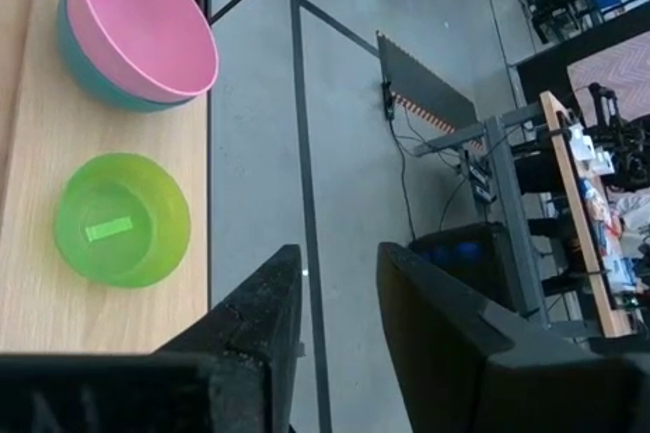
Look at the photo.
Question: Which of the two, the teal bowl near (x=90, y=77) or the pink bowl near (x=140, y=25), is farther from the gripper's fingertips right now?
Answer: pink bowl

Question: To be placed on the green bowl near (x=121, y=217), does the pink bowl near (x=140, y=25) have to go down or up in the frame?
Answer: down

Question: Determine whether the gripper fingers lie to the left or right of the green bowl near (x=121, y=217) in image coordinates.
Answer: right

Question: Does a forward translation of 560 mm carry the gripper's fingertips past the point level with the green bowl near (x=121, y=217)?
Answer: yes

